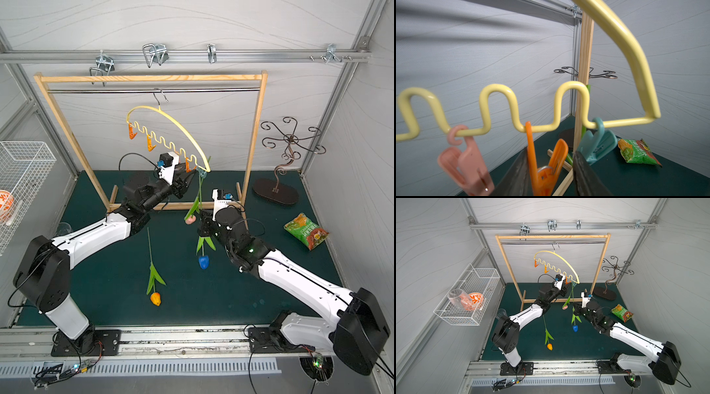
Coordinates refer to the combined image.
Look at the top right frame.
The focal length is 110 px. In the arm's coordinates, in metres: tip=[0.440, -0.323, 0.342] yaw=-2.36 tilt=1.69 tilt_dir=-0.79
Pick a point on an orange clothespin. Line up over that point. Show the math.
Orange clothespin: at (545, 169)
Spot straight below the gripper: (551, 167)
Error right in the image: about -0.006 m
Error up in the image: about -0.001 m
Image right, in the arm's axes = (cos(yaw), sin(yaw)) = (cos(-2.36), sin(-2.36)) = (-0.710, -0.704)
Image up, in the arm's axes = (-sin(yaw), cos(yaw)) = (0.704, -0.710)
Move = error right * image right + error up * image up = -0.006 * (-0.710, -0.704) + (-0.001) * (0.704, -0.710) = (0.004, 0.005) m
Goal = tip + move = (0.440, -0.323) + (0.004, 0.005) = (0.444, -0.318) m
Length of the move = sqrt(0.004^2 + 0.005^2) = 0.006 m
Lined up before the move (within 0.02 m)? 0.006 < 0.02, so yes
